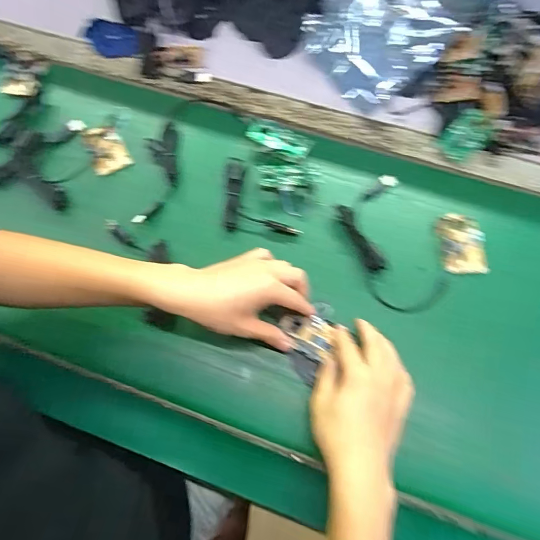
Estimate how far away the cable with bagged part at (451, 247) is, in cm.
48.8
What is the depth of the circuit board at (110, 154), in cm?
54.9
